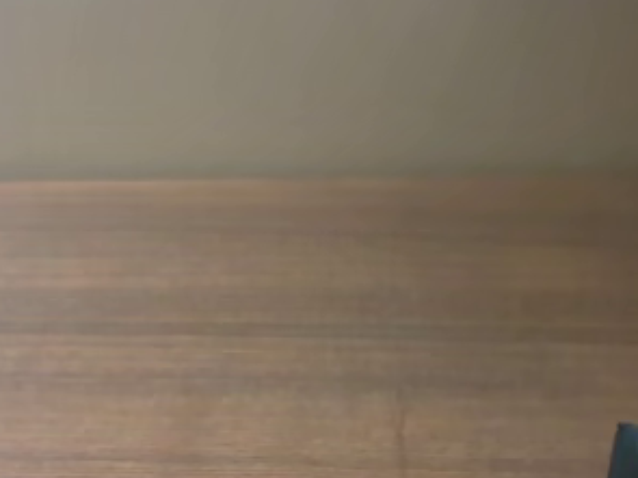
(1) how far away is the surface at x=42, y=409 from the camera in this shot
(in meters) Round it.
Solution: 0.37m
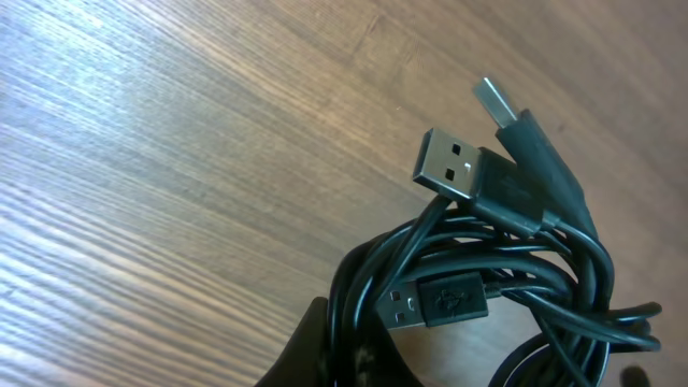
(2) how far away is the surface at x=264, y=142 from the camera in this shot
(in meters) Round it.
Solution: 0.24m
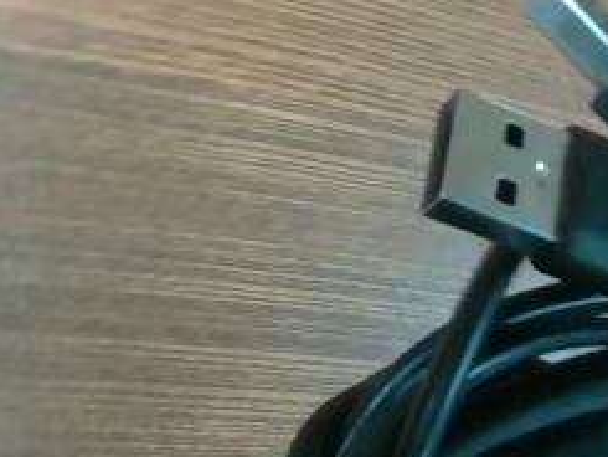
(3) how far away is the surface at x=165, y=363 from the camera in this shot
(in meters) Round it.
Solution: 0.24m
